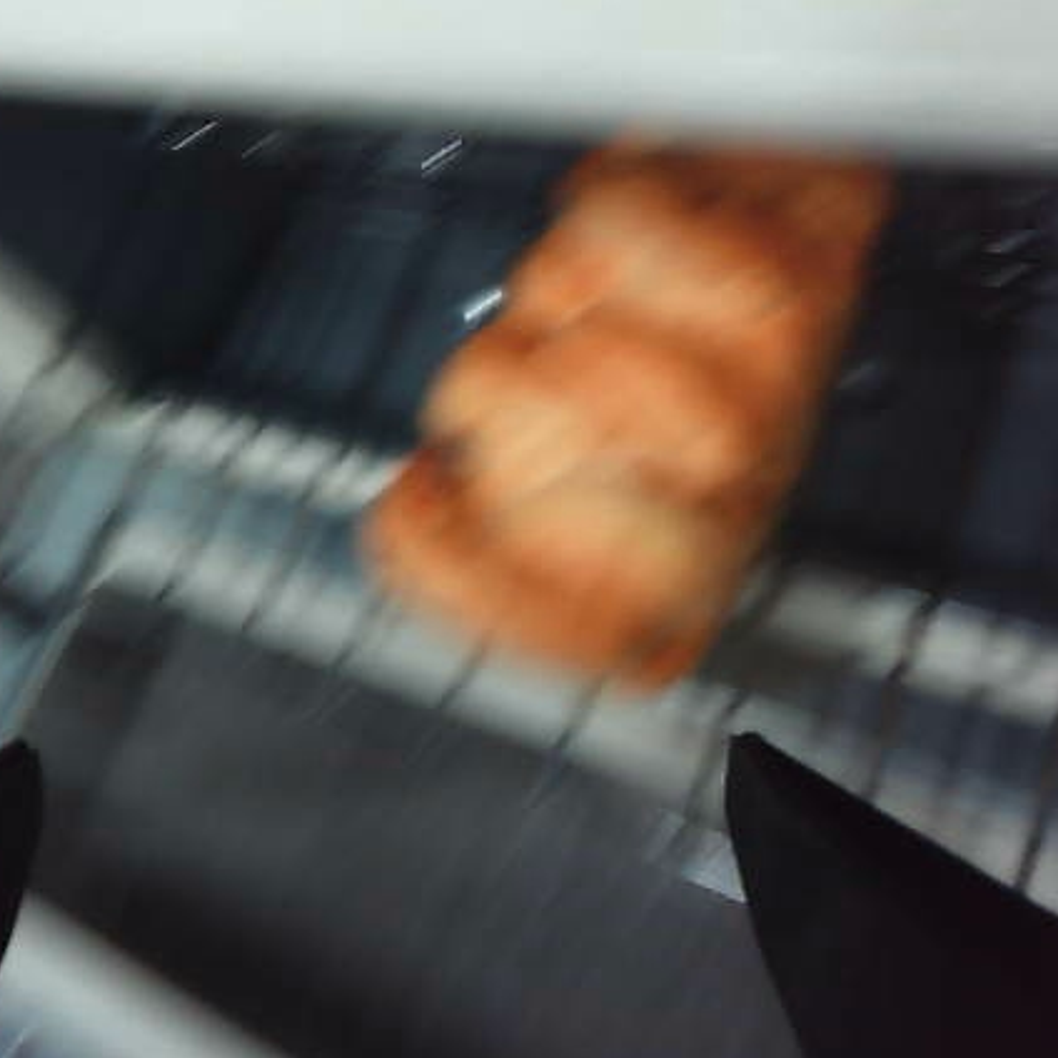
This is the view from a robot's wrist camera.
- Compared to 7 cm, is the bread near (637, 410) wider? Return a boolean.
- false
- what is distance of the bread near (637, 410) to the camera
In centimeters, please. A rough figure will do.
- 16 cm.
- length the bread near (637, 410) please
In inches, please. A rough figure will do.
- About 3 in.
